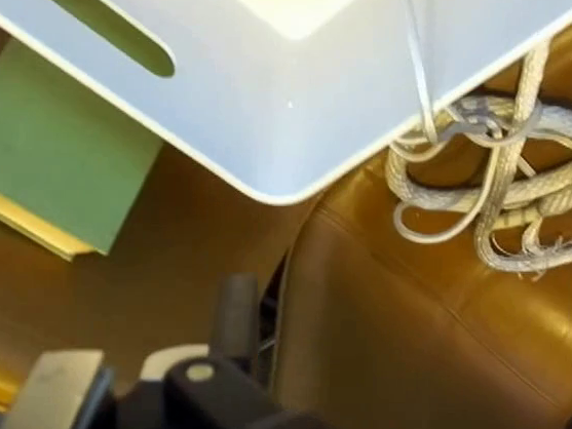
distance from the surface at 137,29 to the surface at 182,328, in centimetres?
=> 19.2
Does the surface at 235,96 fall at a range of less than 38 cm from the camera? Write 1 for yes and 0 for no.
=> 0
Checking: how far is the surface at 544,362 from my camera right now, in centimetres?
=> 76.9
